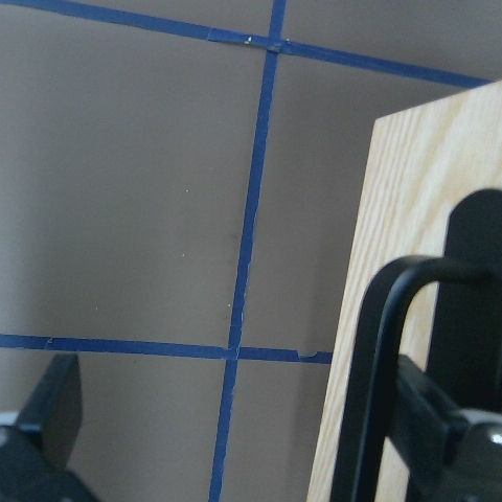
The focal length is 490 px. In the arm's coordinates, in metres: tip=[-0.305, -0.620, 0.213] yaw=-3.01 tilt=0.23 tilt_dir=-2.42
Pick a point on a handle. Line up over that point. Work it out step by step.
Handle: pixel (378, 355)
Spot straight below the gripper: (159, 281)
Error right in the picture ≈ 0.033 m
Error up in the picture ≈ 0.013 m (measured parallel to the ground, though from here the point appears below the landing spot)
Picture right, in the arm's axes = (cos(yaw), sin(yaw)) = (cos(-3.01), sin(-3.01)) = (-0.991, -0.131)
Picture up, in the arm's axes = (-sin(yaw), cos(yaw)) = (0.131, -0.991)
Move = error right * picture right + error up * picture up = 0.033 * (-0.991, -0.131) + 0.013 * (0.131, -0.991) = (-0.031, -0.017) m
New position = tip + move = (-0.305, -0.620) + (-0.031, -0.017) = (-0.336, -0.637) m
Distance to move = sqrt((-0.031)^2 + (-0.017)^2) = 0.035 m
Lined up to begin with (within 0.02 m)? 0.035 >= 0.02, so no
